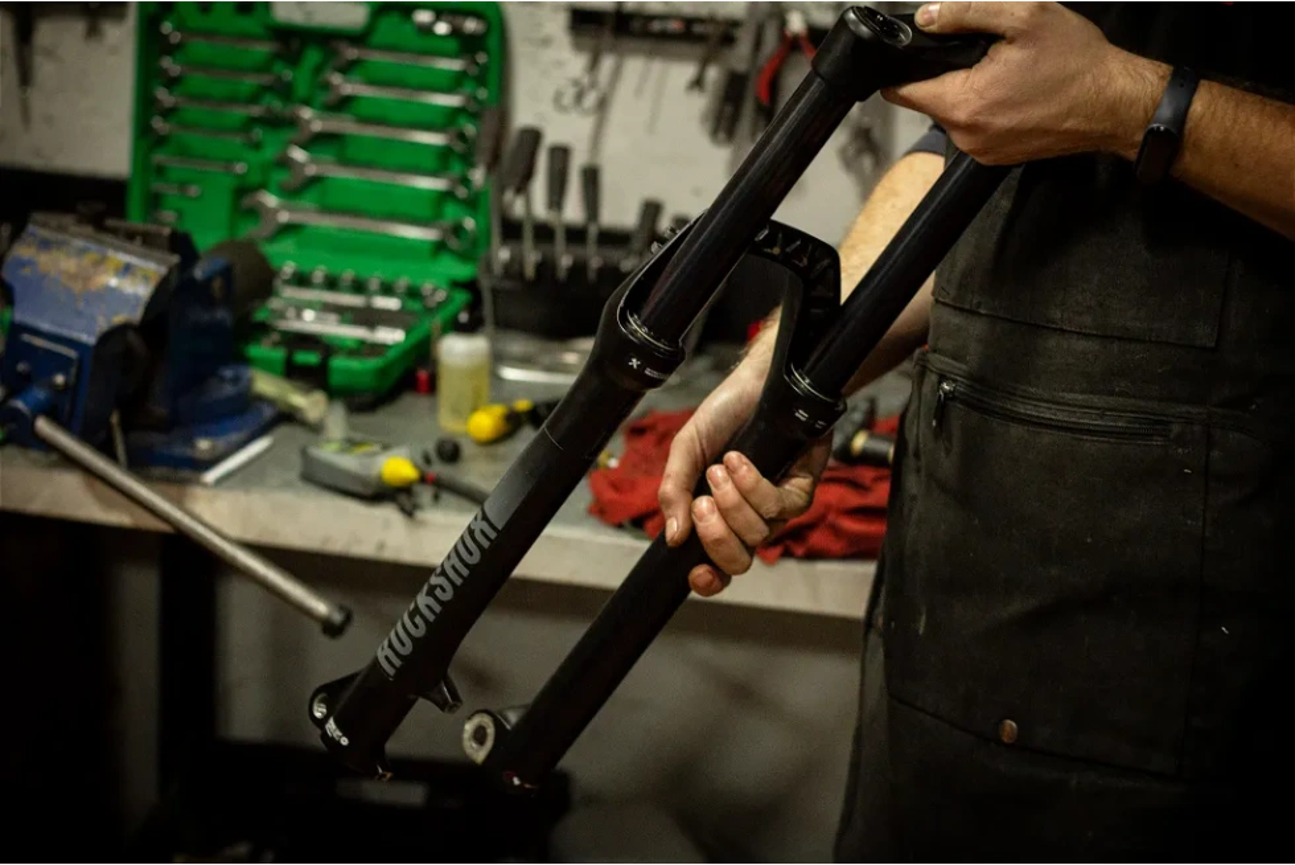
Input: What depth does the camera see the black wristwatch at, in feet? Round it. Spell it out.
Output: three feet
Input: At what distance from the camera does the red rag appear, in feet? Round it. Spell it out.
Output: five feet
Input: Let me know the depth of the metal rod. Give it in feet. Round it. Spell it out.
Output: five feet
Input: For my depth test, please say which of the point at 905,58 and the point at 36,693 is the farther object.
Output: the point at 36,693
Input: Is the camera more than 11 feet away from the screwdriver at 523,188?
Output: no
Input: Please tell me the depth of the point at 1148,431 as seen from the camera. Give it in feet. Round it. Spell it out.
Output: four feet
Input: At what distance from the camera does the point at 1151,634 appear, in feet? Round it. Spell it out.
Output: four feet
